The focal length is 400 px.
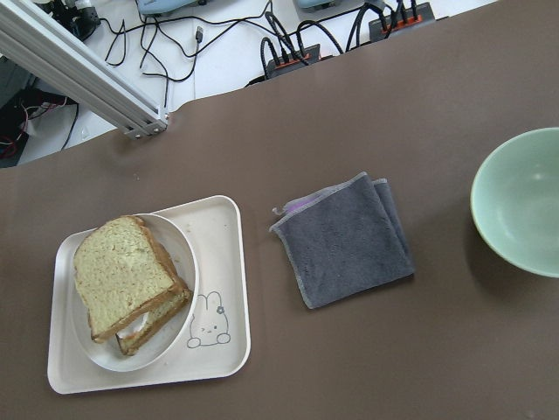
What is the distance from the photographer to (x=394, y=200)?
0.454m

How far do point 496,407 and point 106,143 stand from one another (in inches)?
24.53

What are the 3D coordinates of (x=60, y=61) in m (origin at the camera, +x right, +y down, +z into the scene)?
(-0.252, -0.169, 0.462)

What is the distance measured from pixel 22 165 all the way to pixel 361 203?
61.0cm

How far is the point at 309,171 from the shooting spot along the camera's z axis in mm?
504

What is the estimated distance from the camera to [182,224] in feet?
1.808

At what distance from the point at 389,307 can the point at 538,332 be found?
13.5 centimetres

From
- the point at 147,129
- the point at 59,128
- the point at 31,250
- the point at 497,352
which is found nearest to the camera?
the point at 497,352

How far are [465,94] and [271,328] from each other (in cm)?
34.6

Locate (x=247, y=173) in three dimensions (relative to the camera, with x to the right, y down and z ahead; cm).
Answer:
(-4.4, -4.6, 53.6)

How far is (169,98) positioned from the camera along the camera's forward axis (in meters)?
0.776

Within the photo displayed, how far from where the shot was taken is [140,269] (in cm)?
49.7

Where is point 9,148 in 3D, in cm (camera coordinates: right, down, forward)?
(-58.2, -12.9, 86.3)

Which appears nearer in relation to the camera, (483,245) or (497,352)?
(497,352)

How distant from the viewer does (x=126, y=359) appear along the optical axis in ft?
1.717

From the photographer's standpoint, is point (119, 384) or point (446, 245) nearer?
point (446, 245)

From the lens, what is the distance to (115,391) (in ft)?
1.699

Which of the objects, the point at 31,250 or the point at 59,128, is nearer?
the point at 31,250

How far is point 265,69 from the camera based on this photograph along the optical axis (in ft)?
1.991

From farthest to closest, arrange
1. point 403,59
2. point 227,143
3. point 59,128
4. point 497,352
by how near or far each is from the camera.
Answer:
point 59,128 > point 227,143 > point 403,59 > point 497,352

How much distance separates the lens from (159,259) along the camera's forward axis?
501mm

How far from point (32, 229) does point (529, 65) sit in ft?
2.420

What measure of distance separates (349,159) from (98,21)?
754 mm
